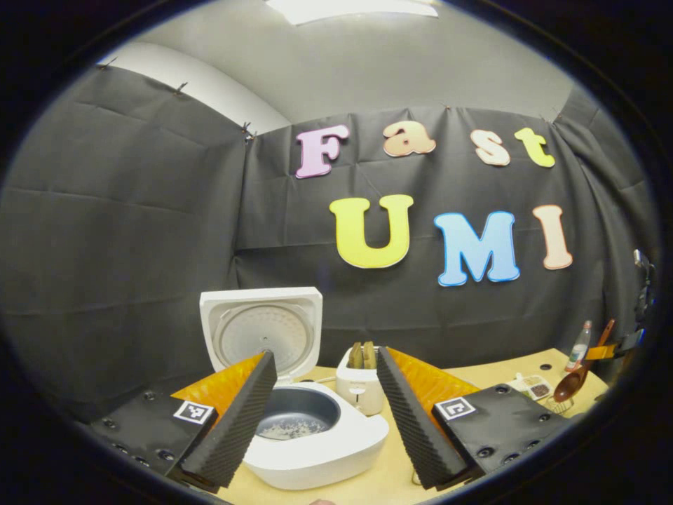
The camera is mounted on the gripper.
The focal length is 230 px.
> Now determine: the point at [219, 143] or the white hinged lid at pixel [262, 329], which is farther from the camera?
The point at [219, 143] sits farther back.
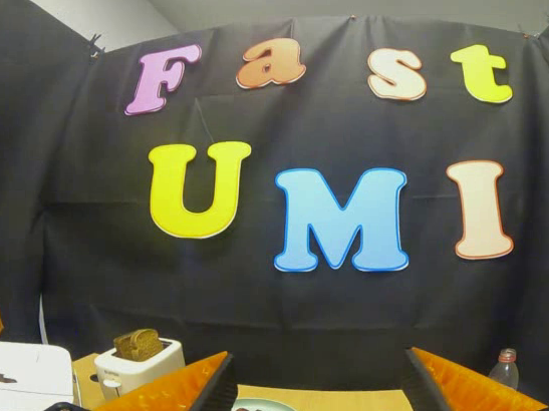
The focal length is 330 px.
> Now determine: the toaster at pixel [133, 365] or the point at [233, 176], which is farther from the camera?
The point at [233, 176] sits farther back.
